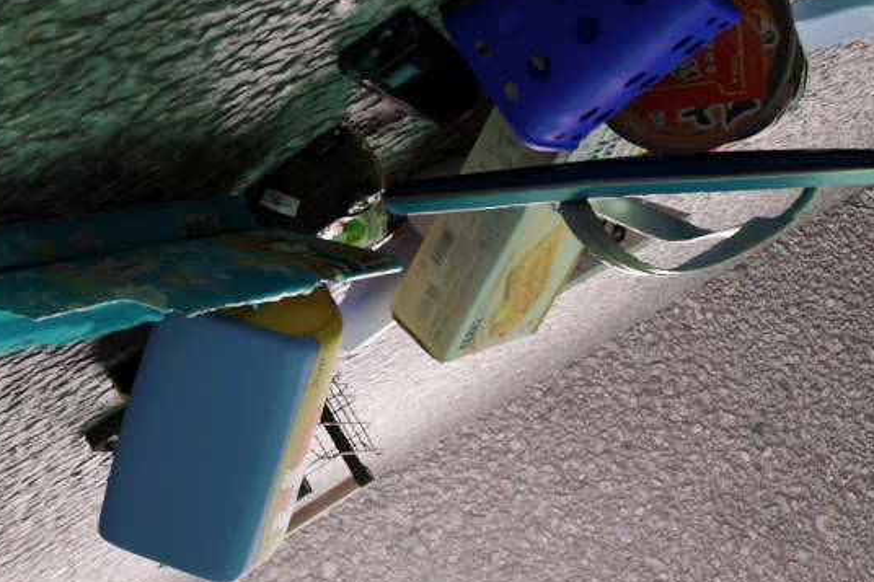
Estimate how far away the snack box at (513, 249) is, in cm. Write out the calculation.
Opposite edges: (603, 123), (477, 353)
Physical size: about 16.6 cm
Size in the image = sqrt((603 - 477)^2 + (353 - 123)^2) = 262 px
Focal length: about 1500 px
Distance = focal length * physical size / size in the image = 1500 * 16.6 / 262 = 95.0 cm
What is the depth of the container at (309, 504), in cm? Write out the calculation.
Opposite edges: (107, 370), (371, 484)
Physical size: about 23.2 cm
Size in the image = sqrt((371 - 107)^2 + (484 - 370)^2) = 288 px
Distance = focal length * physical size / size in the image = 1500 * 23.2 / 288 = 120.8 cm
